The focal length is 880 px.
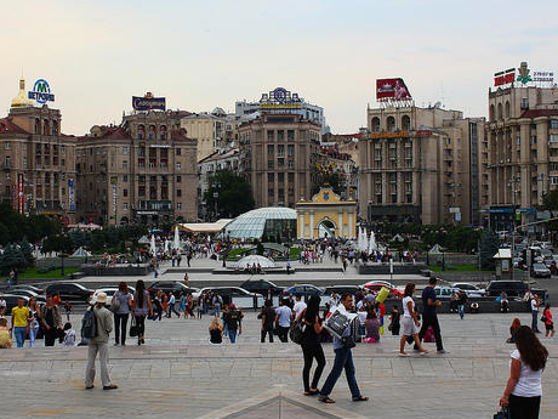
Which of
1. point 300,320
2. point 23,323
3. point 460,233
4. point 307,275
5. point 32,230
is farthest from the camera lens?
point 32,230

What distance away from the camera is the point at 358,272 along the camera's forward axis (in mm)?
51792

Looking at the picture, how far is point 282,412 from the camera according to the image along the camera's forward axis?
10241 millimetres

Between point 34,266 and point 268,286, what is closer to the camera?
point 268,286

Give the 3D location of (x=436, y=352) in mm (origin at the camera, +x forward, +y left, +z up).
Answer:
(14418, -2549, -2324)

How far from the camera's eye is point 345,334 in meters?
10.8

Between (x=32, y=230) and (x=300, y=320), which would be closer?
(x=300, y=320)

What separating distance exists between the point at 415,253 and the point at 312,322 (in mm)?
53252

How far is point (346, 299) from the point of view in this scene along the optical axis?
1255 centimetres

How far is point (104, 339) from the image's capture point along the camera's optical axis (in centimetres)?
1206

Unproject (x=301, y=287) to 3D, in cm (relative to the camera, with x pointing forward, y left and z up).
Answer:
(3766, -95, -331)

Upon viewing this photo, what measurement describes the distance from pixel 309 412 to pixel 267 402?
25.9 inches

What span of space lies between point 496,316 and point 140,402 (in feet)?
69.7

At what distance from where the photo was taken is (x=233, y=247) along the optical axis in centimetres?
7922

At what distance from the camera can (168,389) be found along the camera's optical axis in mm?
12308

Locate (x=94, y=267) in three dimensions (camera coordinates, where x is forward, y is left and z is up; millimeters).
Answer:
(50959, 10726, -3378)

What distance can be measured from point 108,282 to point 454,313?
2000 cm

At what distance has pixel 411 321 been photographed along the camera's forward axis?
1405 cm

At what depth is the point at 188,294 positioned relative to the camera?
113 ft

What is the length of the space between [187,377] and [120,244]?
65.9 m

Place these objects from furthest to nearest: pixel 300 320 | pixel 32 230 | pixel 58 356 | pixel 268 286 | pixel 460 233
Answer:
pixel 32 230 > pixel 460 233 > pixel 268 286 > pixel 58 356 > pixel 300 320

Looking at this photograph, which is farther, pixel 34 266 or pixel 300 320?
pixel 34 266

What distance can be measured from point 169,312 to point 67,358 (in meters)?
17.3
